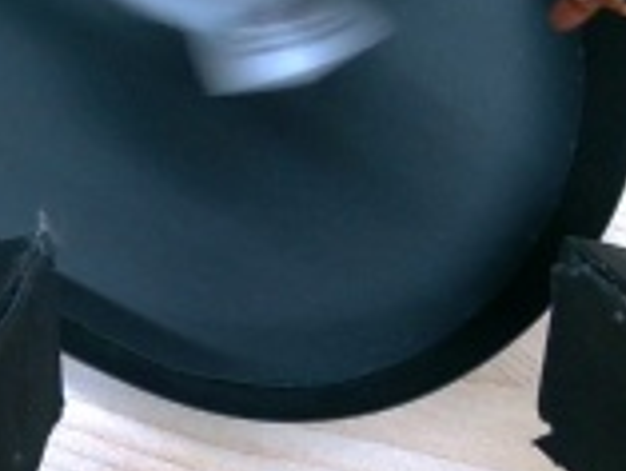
Distance of point (x=340, y=125) relative to point (x=297, y=185)? (in centimeters) Round it.
2
What depth would a depth sensor at the camera report for point (x=13, y=321)? (in centimeters) Round it.
8
Tell me the distance between point (x=121, y=81) and point (x=13, y=321). (in centimeters) Round it.
13
depth of point (x=297, y=185)
(in centimeters) Round it.
21
